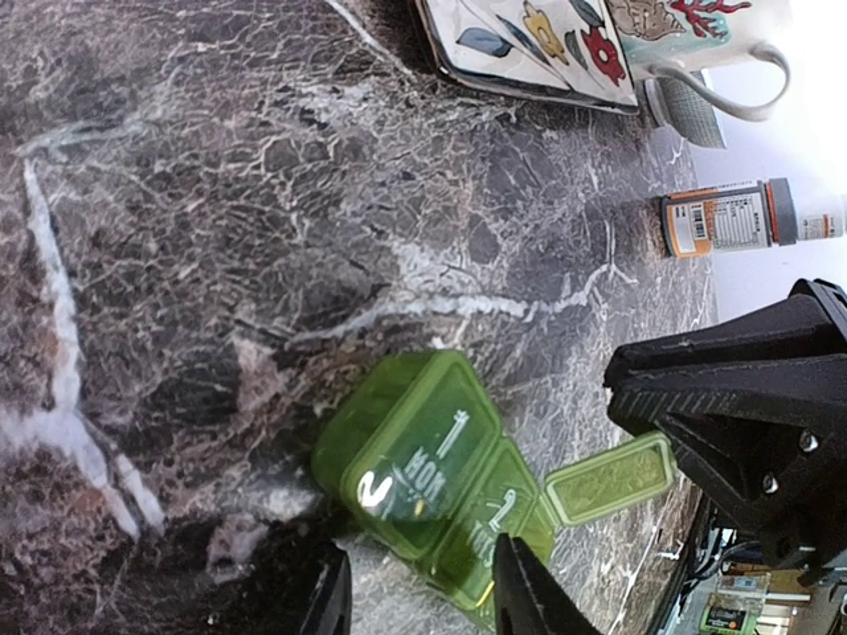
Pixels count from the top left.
Question: How far left/right must the TCP travel to sit in line with the flowered square plate located at (534, 49) in millimetres?
Answer: 46 millimetres right

Question: If the end effector should aim straight at the green pill box located at (416, 455), what in-plane move is needed in millimetres?
Answer: 2 millimetres left; 29 millimetres up

Question: Please tell me how far I should go up or down in the gripper's frame to center on the flowered square plate located at (534, 49). Measure in millimetres.
Answer: 122 millimetres up

Question: distance from camera to the green pill box located at (416, 455) in millimetres?
Answer: 84 millimetres

Question: Is the gripper going to be short of the flowered square plate located at (534, 49) even after moving 61 millimetres in the direction it points? Yes or no?
Answer: yes

